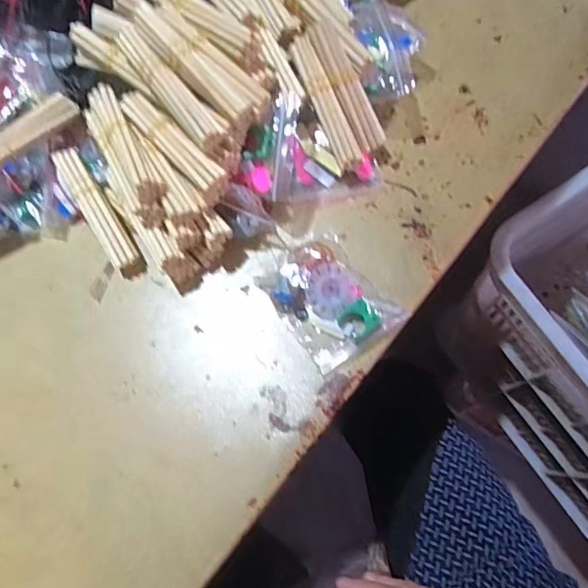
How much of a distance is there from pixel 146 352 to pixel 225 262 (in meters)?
0.093

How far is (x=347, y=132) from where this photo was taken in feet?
1.265

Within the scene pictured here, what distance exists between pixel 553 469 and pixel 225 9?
2.194ft

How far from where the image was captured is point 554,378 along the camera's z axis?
1.635 ft

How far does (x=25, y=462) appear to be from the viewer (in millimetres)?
366

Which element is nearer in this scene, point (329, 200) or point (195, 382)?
point (195, 382)

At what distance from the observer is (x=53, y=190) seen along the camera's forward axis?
417 mm

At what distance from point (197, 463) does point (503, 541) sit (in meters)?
0.320

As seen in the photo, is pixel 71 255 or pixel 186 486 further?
pixel 71 255

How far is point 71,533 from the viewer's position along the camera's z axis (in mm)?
344

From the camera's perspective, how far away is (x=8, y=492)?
1.176 ft

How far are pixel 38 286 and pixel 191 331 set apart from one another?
0.135 meters

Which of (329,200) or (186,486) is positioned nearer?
(186,486)

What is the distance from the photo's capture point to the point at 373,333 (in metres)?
0.357

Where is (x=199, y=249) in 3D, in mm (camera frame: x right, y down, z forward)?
(-73, -34, 383)

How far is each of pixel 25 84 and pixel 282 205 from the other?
8.85 inches

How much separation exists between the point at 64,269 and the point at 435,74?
0.365m

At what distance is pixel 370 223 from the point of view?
0.397m

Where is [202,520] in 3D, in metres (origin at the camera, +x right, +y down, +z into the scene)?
(-0.063, 0.156, 0.338)

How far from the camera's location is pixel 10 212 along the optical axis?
0.412 metres

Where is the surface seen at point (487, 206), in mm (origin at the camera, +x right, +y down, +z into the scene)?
(158, -71, 389)
